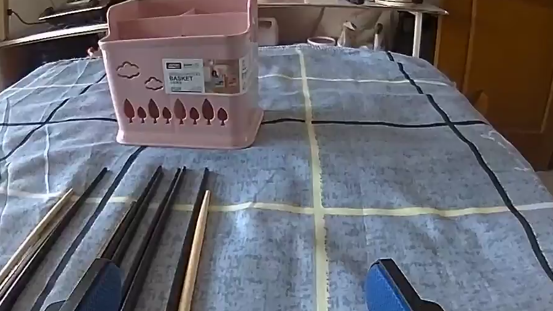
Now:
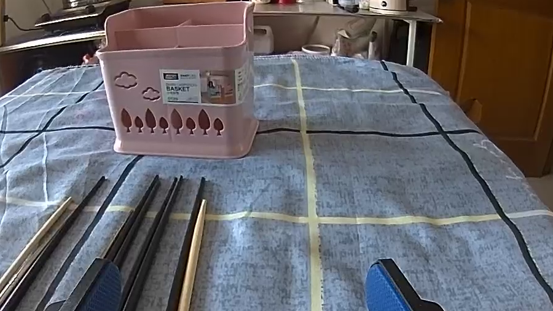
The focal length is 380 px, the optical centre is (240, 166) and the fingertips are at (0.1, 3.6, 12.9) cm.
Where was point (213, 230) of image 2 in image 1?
[216, 221]
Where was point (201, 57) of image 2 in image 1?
[205, 46]
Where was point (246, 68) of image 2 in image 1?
[250, 58]
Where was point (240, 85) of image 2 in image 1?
[244, 74]
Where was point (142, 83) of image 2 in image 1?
[145, 73]
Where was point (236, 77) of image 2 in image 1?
[240, 66]
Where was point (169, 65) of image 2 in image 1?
[172, 54]
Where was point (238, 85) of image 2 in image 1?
[242, 74]
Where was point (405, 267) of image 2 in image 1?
[412, 260]
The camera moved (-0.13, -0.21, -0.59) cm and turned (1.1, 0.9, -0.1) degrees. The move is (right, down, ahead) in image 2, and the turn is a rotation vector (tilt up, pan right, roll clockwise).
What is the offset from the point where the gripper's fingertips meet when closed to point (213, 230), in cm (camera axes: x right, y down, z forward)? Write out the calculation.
In image 1: (216, 221)
Lens distortion: small
Without the rotation = (216, 221) rotated by (-1.1, -0.9, 0.1) degrees = (210, 228)
Shift in x = 210 - 213 = -3 px, too small to triangulate
Depth by eye ≈ 27.4 cm
Right of the camera = (x - centre x) · depth / focal length = (213 - 240) · 27.4 / 380 = -1.9 cm
Down from the camera = (y - centre y) · depth / focal length = (230 - 166) · 27.4 / 380 = 4.6 cm
From the fingertips = (right, down, depth) - fingertips = (-1.9, 4.6, 27.4) - (0.1, 3.6, 12.9) = (-2.0, 1.0, 14.5) cm
Between the fingers? no
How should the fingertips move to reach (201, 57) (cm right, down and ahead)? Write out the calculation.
In image 1: (205, 46)
Lens distortion: small
Without the rotation = (205, 46) rotated by (-1.1, -0.9, 0.1) degrees = (199, 54)
Shift in y = 54 - 57 = -3 px, too small to triangulate
Depth by eye ≈ 32.6 cm
Right of the camera ≈ -3.4 cm
Down from the camera ≈ -9.7 cm
From the fingertips = (right, down, depth) - fingertips = (-3.4, -9.7, 32.6) - (0.1, 3.6, 12.9) = (-3.5, -13.3, 19.7) cm
Between the fingers? no
